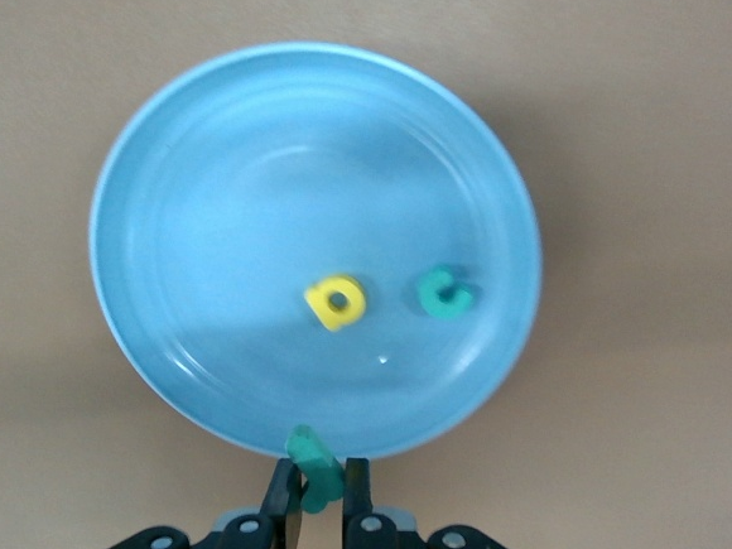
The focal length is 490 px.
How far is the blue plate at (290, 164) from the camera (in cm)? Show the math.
Real size ≈ 19.3 cm
Opposite edges: (91, 249), (539, 249)
Apparent size = 539 − 91 = 448 px
Distance from the camera = focal length × real size / apparent size = 490 × 19.3 / 448 = 21.1 cm
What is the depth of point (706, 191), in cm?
21.5
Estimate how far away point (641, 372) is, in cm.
25.6
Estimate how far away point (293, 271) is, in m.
0.235
